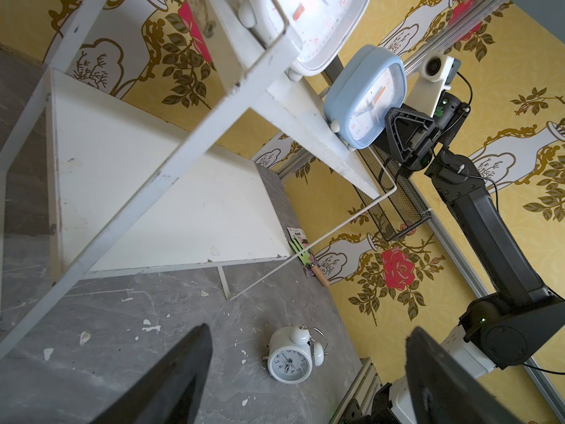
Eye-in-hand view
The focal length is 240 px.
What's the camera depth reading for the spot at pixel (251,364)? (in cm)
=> 43.1
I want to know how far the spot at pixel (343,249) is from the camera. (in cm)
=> 87.5
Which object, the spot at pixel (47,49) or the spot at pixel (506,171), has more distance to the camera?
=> spot at pixel (506,171)
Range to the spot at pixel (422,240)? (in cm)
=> 73.9
